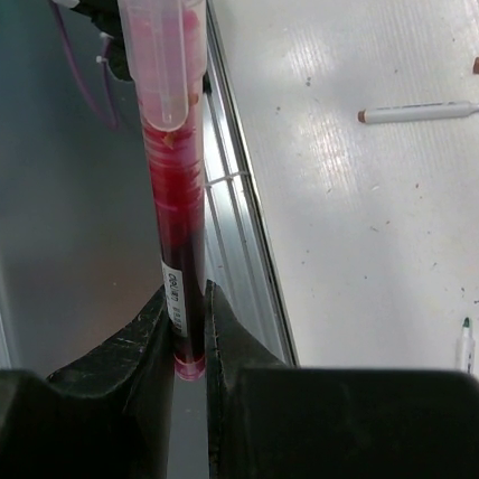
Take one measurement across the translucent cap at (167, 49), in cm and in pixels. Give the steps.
True size ≈ 1.3 cm
Opposite edges: (127, 51), (205, 49)
Apparent size = √((205 − 127)² + (51 − 49)²) = 78 px
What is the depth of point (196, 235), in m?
0.096
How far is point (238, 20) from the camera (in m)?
0.492
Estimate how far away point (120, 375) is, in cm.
7.4
